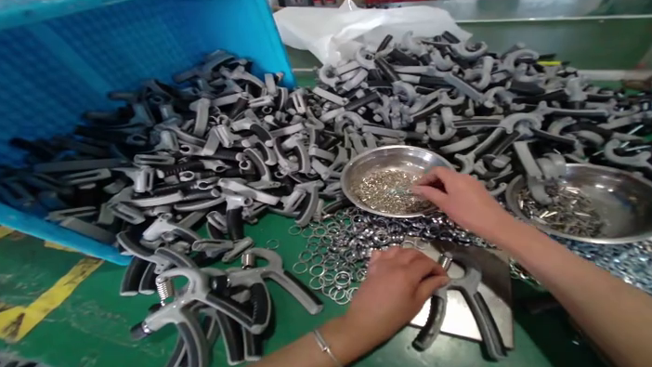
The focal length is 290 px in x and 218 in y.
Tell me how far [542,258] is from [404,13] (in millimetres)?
963

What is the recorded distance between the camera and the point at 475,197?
0.327 meters

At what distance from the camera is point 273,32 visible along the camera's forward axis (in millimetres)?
613

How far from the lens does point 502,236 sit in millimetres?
285

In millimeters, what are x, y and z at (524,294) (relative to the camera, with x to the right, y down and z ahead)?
(252, 188, 348)

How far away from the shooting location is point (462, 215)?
320 millimetres

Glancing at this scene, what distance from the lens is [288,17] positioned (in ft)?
3.452

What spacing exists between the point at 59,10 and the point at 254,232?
438mm

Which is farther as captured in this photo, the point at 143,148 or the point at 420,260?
the point at 143,148

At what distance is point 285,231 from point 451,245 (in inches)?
10.66

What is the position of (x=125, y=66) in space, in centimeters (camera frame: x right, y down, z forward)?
(-38.3, -30.5, 59.7)

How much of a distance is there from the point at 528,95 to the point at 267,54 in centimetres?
58.1

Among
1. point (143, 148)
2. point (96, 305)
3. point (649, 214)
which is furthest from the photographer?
point (143, 148)

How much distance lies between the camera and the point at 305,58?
1.186m

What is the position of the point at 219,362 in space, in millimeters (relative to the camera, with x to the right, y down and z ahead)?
(-124, 289, 388)

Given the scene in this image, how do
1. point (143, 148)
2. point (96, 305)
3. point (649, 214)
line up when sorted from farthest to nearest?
point (143, 148) → point (96, 305) → point (649, 214)

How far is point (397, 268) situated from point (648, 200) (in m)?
0.358

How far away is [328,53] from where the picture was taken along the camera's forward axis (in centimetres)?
87.7

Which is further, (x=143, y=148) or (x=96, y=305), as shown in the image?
(x=143, y=148)

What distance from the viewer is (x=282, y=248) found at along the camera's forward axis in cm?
49.0

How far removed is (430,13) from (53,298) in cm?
126.8

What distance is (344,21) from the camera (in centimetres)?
89.3
